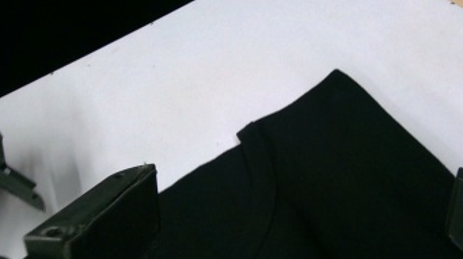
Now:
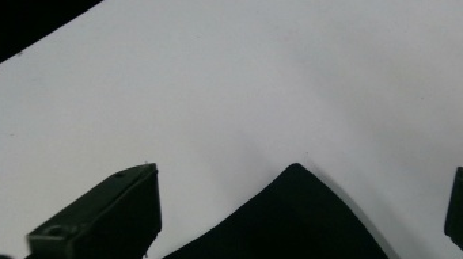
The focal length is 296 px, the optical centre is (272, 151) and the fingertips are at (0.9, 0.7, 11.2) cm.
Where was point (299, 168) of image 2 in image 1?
[338, 73]
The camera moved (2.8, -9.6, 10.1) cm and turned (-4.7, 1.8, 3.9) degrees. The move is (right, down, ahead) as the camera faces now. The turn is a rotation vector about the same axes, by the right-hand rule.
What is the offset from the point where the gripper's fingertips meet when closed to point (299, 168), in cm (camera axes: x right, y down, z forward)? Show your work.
Same point in image 1: (338, 73)
Lens distortion: small
With the camera's turn undone = (338, 73) rotated by (4.7, -1.8, -3.9) degrees = (324, 43)
Disparity in y = 43 - 168 = -125 px
Pixels from centre = 43 - 151 = -108 px
Depth = (focal length * move down - pixels from centre * move ahead) / disparity = (296 * (-9.6) - (-108) * 10.1) / (-125) = (-2841.6 - (-1090.8)) / (-125) = -1750.8 / (-125) = 14.0 cm
Right of the camera = (x - centre x) * depth / focal length = (299 - 272) * 14.0 / 296 = 1.3 cm
Down from the camera = (y - centre y) * depth / focal length = (168 - 151) * 14.0 / 296 = 0.8 cm
Offset = (right, down, depth) - fingertips = (1.3, 0.8, 14.0) - (0.9, 0.7, 11.2) = (0.4, 0.1, 2.8) cm
Would closing now pinch that exact spot? no
